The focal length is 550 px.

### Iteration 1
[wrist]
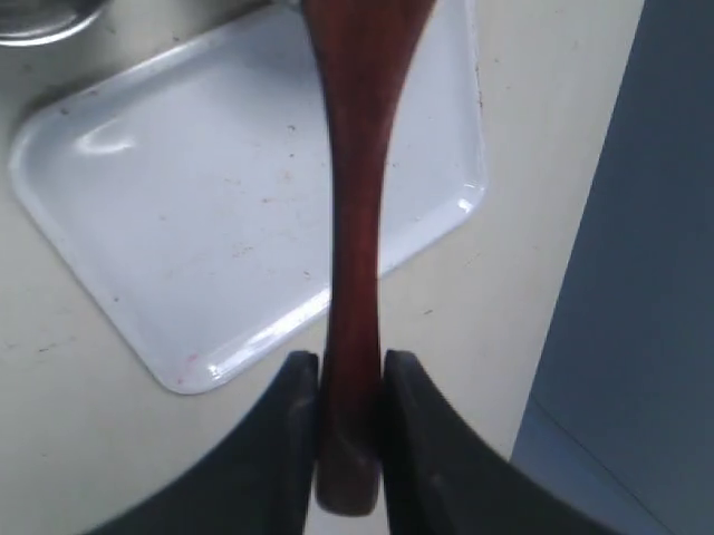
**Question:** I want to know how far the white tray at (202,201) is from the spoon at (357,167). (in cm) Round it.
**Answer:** 21 cm

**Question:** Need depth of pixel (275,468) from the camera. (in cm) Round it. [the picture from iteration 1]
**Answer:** 7 cm

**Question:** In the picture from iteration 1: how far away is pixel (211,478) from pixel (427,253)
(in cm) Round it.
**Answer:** 35 cm


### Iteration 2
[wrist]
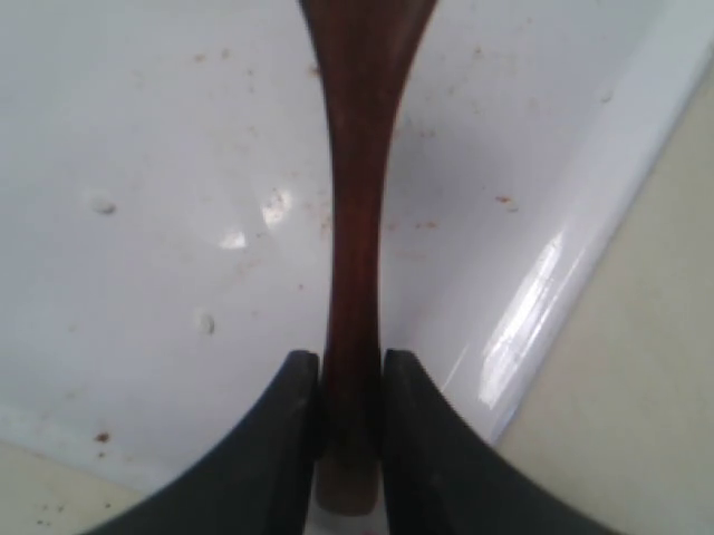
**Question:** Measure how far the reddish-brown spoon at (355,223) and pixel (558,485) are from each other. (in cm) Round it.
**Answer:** 14 cm

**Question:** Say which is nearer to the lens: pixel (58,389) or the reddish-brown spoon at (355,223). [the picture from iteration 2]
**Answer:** the reddish-brown spoon at (355,223)

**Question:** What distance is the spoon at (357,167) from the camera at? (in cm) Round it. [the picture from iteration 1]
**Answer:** 9 cm

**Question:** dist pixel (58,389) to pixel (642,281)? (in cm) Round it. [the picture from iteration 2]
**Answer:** 17 cm

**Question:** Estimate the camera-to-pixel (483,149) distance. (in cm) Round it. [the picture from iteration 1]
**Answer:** 38 cm

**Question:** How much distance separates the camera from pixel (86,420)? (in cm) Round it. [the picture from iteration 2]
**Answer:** 12 cm

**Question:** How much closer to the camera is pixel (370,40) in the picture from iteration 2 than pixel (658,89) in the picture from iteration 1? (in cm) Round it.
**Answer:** 41 cm

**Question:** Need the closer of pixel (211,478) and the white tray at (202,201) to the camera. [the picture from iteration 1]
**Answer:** pixel (211,478)

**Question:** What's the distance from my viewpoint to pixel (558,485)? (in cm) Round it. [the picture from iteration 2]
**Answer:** 18 cm

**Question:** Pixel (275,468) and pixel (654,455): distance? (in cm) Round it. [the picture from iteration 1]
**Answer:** 90 cm

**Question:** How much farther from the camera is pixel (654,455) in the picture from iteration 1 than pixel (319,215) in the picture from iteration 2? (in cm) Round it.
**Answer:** 67 cm

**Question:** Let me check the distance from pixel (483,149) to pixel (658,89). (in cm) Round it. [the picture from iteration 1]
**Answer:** 23 cm

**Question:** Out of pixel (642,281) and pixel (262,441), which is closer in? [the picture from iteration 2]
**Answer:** pixel (262,441)

